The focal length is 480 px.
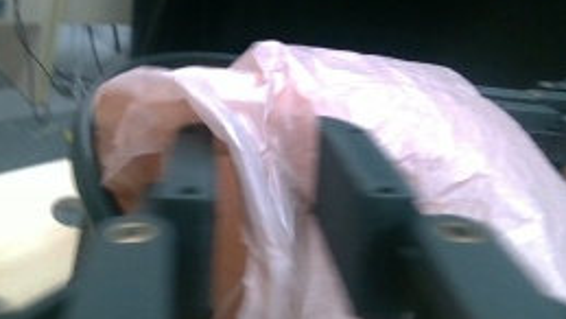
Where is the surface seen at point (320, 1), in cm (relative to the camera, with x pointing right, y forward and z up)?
(9.9, 130.1, 43.5)

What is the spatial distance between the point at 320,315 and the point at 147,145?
2.55 inches

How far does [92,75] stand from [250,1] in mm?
827

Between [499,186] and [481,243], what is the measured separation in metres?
0.101

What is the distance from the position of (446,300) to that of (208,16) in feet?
4.909

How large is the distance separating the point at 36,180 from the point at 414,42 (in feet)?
3.063

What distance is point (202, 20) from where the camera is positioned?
1.468m

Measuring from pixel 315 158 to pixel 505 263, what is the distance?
5.7cm

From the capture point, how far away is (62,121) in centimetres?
163.8

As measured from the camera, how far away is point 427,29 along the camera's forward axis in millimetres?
1141

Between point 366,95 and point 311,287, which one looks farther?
point 366,95

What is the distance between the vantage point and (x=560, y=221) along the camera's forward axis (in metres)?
0.177

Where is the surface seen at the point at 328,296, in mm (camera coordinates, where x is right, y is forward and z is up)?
(10, 116, -32)

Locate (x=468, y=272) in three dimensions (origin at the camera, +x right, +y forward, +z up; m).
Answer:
(0.026, 0.071, -0.016)

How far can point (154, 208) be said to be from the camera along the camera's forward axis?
0.083m

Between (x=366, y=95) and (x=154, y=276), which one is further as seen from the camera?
(x=366, y=95)

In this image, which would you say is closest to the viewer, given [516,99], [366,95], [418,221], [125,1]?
[418,221]

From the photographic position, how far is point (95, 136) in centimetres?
15.8

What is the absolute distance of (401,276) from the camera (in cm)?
8.7

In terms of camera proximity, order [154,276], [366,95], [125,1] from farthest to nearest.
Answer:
[125,1] → [366,95] → [154,276]

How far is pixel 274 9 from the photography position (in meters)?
1.395

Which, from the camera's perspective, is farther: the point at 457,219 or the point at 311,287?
the point at 311,287

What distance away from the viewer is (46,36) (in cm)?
152.0
